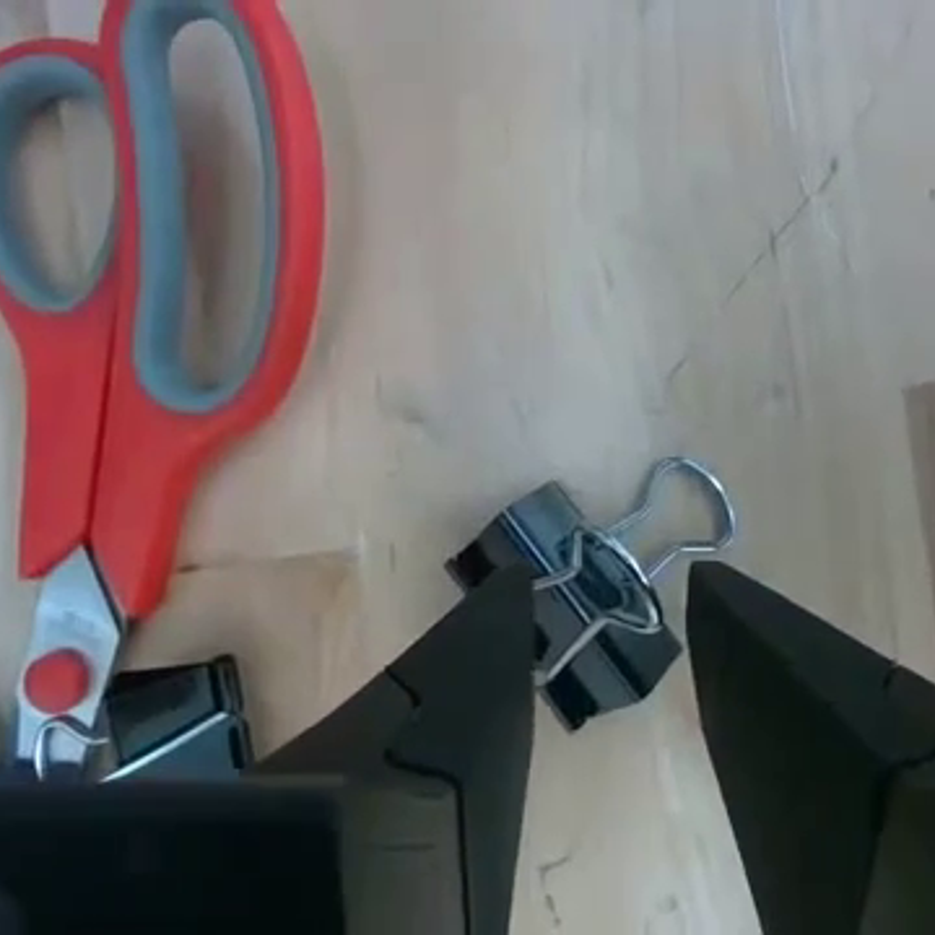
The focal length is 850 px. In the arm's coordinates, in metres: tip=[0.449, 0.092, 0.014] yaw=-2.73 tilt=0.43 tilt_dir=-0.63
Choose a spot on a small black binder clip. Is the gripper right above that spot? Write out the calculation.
Small black binder clip: at (590, 603)
Where the gripper would land: (644, 588)
Offset right in the picture ≈ -0.007 m
Offset up in the picture ≈ -0.002 m
Picture right, in the arm's axes = (cos(yaw), sin(yaw)) = (cos(-2.73), sin(-2.73)) = (-0.916, -0.400)
Picture up, in the arm's axes = (-sin(yaw), cos(yaw)) = (0.400, -0.916)
Move = offset right × picture right + offset up × picture up = -0.007 × (-0.916, -0.400) + (-0.002) × (0.400, -0.916) = (0.006, 0.005) m
Target = tip + move = (0.449, 0.092) + (0.006, 0.005) = (0.455, 0.097) m
Length of the move = √(0.006² + 0.005²) = 0.008 m
Lined up (within 0.02 m)? 0.008 < 0.02, so yes
